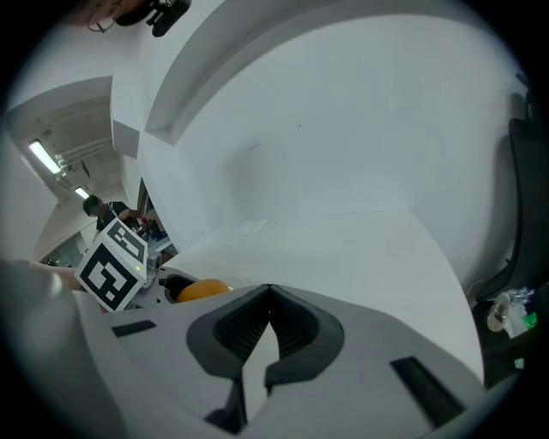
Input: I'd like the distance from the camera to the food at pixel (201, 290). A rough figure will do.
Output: approx. 15 cm
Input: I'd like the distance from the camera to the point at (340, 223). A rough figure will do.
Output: approx. 33 cm
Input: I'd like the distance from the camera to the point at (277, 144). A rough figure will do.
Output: approx. 37 cm
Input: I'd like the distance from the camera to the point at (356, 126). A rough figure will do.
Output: approx. 25 cm
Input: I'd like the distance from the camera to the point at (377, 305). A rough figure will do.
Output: approx. 12 cm
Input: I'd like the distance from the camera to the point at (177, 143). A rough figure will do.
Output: approx. 60 cm
